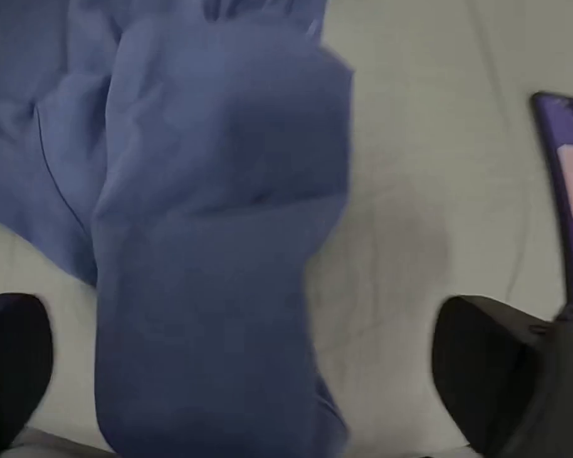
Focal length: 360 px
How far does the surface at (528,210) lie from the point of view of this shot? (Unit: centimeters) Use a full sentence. The distance from the camera to the surface at (528,210) is 17.4 centimeters.
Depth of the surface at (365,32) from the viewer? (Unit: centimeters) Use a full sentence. The distance between the lens and the surface at (365,32) is 18.5 centimeters.
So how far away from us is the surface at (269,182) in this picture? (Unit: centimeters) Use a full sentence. The range from the camera to the surface at (269,182) is 15.4 centimeters.
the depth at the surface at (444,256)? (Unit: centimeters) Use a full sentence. From where the picture was taken, the surface at (444,256) is about 16.3 centimeters away.
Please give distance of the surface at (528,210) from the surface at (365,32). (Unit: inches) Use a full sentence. The straight-line distance between the surface at (528,210) and the surface at (365,32) is 5.6 inches.
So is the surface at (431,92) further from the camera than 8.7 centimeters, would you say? Yes.
